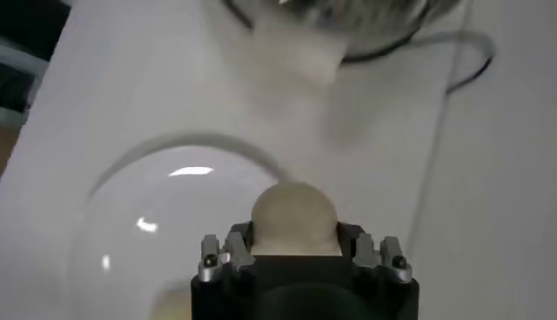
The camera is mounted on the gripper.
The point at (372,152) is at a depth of 0.477 m.
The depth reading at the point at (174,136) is 0.409 m.
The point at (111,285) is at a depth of 0.384 m.
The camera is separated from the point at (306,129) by 0.453 m.
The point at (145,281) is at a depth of 0.394 m.
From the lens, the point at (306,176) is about 0.451 m away.
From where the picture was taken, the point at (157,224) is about 0.399 m away.
